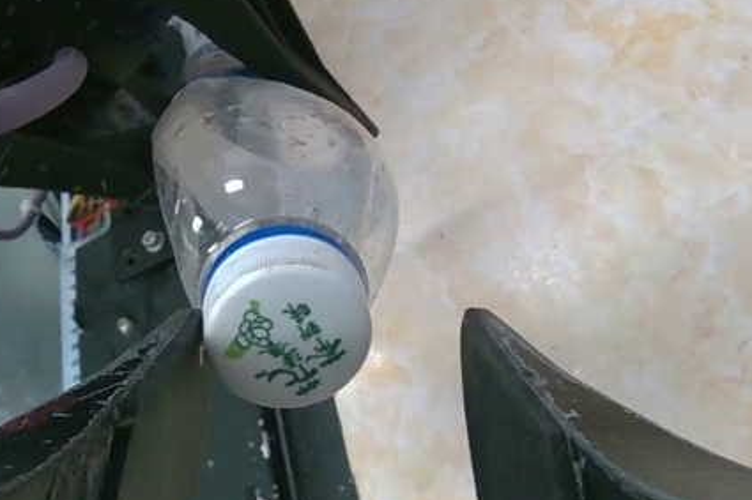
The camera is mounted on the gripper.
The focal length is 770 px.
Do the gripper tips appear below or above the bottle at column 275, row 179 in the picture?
below

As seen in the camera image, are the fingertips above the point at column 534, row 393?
yes

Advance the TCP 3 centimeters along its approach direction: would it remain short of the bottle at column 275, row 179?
yes

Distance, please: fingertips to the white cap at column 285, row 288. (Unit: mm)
around 20 millimeters

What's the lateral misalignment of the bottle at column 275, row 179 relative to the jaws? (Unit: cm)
left 1.5 centimeters

